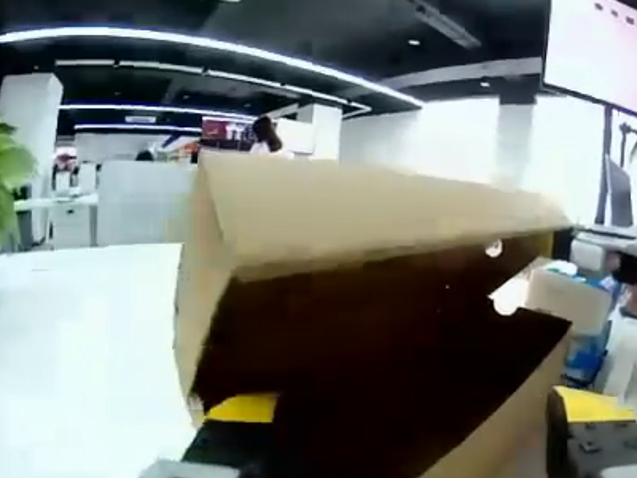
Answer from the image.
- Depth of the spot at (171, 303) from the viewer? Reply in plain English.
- The distance between the lens and the spot at (171, 303) is 0.50 metres.
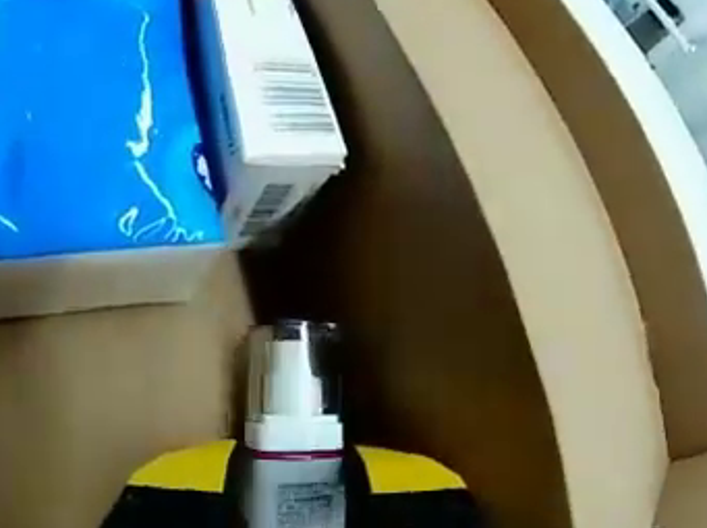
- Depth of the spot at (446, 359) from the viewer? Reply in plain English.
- The distance between the lens and the spot at (446, 359) is 0.10 metres.
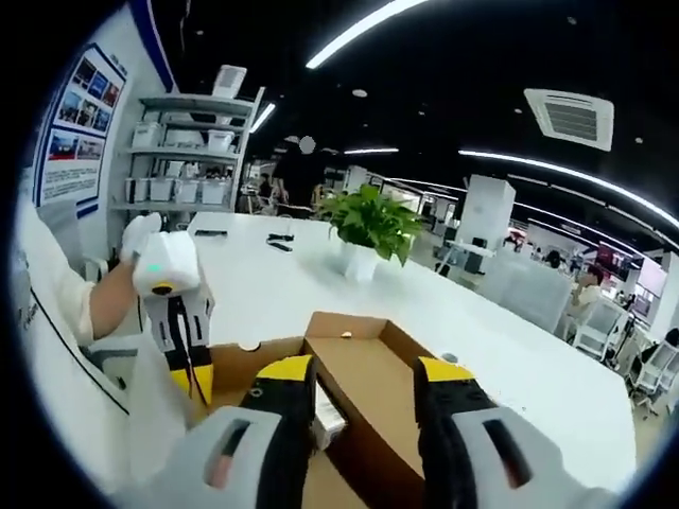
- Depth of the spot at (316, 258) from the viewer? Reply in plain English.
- The distance between the lens and the spot at (316, 258) is 0.93 metres.
